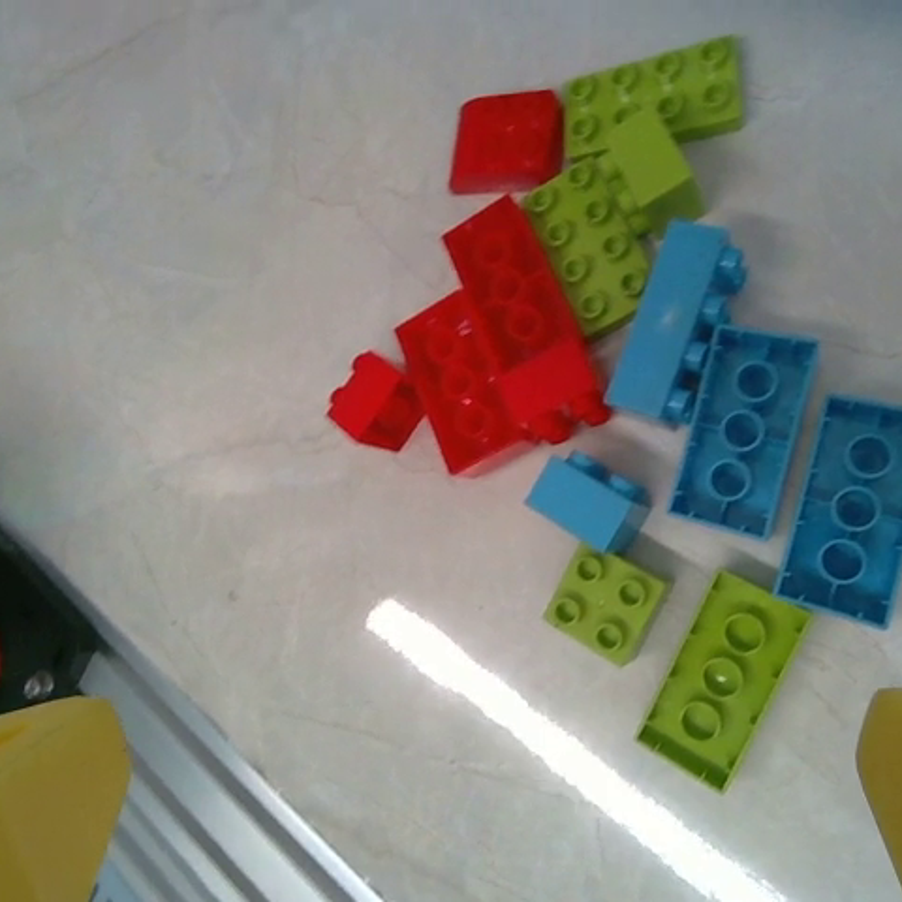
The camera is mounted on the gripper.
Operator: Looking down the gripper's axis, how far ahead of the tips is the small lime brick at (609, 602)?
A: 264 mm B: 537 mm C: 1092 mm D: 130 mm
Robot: D
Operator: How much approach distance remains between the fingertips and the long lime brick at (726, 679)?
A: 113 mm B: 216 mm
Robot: A
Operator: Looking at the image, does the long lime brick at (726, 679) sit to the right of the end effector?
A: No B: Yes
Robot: B
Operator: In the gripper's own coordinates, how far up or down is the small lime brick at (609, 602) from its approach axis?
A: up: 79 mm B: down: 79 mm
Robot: B
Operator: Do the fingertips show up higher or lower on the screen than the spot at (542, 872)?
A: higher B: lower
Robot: A
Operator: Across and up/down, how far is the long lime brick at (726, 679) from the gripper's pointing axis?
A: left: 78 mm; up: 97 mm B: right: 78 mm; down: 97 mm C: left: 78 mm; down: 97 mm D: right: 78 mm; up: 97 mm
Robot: B
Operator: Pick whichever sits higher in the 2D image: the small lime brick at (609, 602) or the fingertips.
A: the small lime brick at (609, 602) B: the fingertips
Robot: A
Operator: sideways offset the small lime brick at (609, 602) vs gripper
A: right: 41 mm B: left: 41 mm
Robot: A
